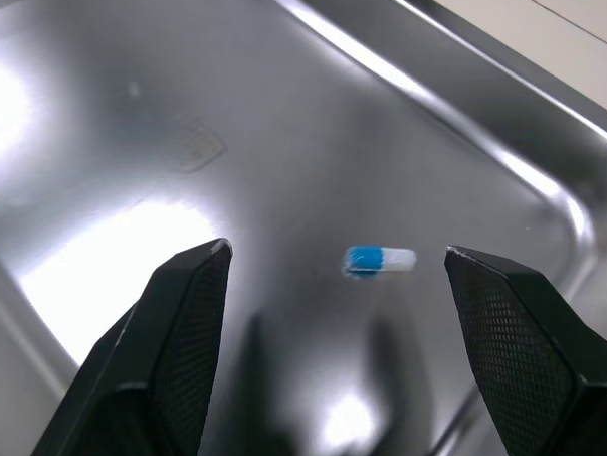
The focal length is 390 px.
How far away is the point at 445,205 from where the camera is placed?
14.5 cm

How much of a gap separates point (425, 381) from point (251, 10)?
0.580 ft

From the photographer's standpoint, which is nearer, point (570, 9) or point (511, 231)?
point (511, 231)

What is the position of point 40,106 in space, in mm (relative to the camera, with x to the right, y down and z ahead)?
(-100, -46, 148)

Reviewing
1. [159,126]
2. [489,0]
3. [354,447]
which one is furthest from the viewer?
[489,0]

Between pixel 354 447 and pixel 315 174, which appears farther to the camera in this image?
pixel 315 174

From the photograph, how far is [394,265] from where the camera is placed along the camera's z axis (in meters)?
0.13

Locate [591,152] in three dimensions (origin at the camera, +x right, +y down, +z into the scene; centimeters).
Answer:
(10.6, -2.8, 14.0)

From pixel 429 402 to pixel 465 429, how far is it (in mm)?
12

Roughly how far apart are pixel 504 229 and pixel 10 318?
16.2 cm

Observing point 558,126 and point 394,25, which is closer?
point 558,126

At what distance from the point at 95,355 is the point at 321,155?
0.357 ft

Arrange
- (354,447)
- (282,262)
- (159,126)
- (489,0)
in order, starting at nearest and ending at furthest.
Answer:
(354,447), (282,262), (159,126), (489,0)

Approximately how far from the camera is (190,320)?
6.9cm

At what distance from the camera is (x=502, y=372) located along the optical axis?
0.07 meters

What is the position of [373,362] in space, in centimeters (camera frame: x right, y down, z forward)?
(2.1, 4.0, 11.6)

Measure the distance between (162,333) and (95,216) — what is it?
0.278ft

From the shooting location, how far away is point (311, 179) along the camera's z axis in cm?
14.4

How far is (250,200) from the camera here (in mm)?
138

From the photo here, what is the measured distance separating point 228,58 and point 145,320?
0.14 m

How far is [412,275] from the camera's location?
0.425ft

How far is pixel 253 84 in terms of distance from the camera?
0.539ft

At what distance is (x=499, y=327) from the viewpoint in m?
0.07
